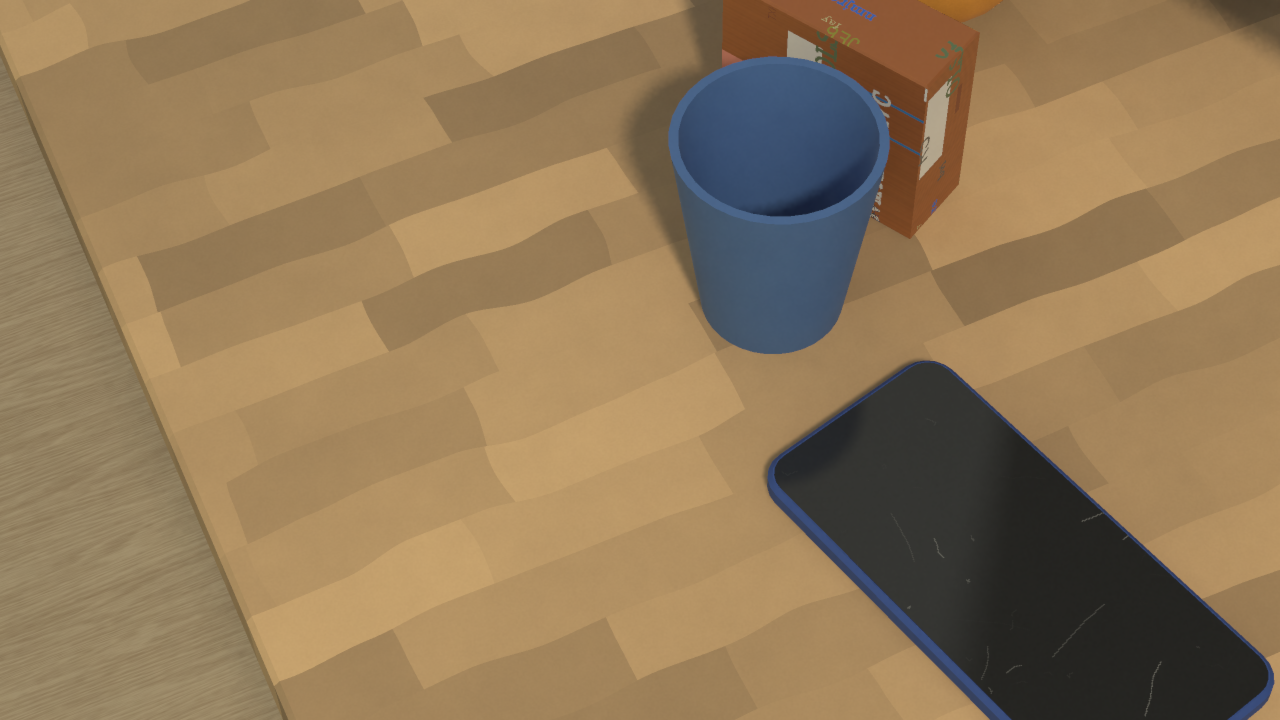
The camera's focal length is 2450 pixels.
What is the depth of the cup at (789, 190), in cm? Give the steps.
Real size ≈ 9.4 cm
Endpoints: (762, 57), (820, 339)
Size in the image = √((820 − 762)² + (339 − 57)²) = 288 px
Distance from the camera = focal length × real size / size in the image = 2450 × 9.4 / 288 = 80.0 cm
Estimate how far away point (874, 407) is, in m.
0.77
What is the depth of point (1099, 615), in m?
0.73
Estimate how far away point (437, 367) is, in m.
0.79
